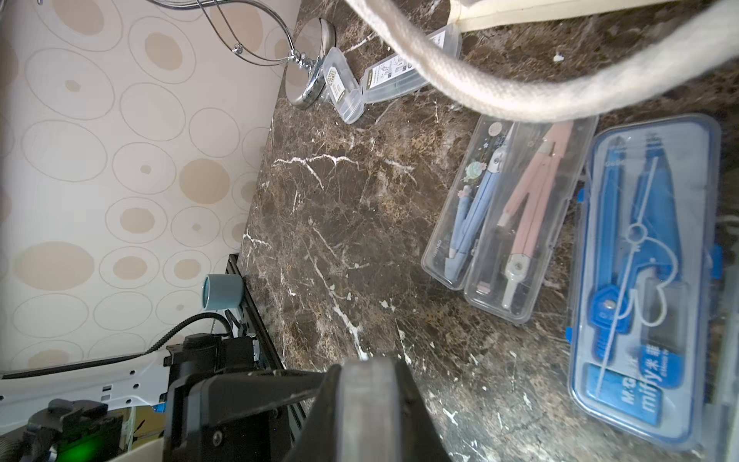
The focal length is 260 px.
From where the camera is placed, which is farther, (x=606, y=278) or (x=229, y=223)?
(x=229, y=223)

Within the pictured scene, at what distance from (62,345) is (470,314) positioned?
863 mm

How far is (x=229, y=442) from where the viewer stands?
0.450ft

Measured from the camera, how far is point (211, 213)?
659mm

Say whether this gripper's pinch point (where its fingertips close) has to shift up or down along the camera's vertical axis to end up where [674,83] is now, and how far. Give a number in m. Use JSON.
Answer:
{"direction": "up", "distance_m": 0.088}

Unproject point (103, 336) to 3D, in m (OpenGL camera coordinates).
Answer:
(-0.630, -0.238, -0.614)

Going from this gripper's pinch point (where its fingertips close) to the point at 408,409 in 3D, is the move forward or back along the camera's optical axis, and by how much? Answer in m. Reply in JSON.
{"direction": "back", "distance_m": 0.025}

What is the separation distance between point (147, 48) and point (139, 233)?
0.357m

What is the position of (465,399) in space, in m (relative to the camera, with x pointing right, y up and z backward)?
(0.080, -0.131, -0.213)

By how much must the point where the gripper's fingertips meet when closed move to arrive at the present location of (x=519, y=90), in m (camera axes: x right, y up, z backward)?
(0.062, 0.104, -0.012)

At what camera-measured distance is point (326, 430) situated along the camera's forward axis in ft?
0.213

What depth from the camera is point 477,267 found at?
194mm

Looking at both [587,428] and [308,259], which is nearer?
[587,428]

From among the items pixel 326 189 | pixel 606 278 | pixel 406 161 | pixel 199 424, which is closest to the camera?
pixel 199 424

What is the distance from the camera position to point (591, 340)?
0.151 metres

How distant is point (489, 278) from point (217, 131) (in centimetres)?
65.3

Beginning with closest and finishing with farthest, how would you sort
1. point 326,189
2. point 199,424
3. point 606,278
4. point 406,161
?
1. point 199,424
2. point 606,278
3. point 406,161
4. point 326,189

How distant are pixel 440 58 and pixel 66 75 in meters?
0.668

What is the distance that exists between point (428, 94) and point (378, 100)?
0.068 metres

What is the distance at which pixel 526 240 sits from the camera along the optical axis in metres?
0.180

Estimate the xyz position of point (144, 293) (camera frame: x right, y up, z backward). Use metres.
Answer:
(-0.549, -0.147, -0.632)

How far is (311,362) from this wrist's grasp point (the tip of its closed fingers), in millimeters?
325

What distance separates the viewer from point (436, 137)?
264 millimetres

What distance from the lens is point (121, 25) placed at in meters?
0.462

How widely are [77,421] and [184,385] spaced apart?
4.61 inches

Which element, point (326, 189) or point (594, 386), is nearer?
point (594, 386)

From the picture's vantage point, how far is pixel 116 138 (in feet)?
1.667
